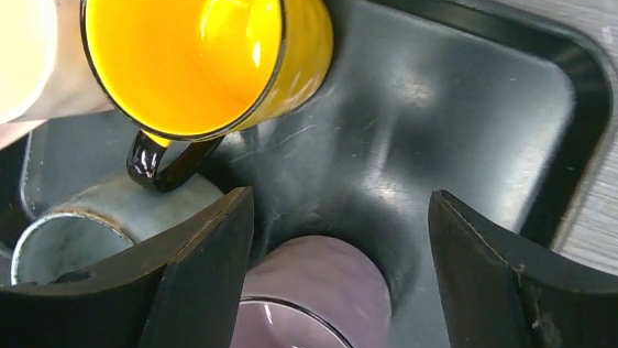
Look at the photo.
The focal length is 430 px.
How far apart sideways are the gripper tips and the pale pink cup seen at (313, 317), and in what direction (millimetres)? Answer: Should be 10 millimetres left.
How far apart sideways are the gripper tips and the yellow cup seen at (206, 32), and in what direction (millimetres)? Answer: Should be 72 millimetres left.
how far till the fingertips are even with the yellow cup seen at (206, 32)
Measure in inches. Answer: That'd be 4.4 inches.
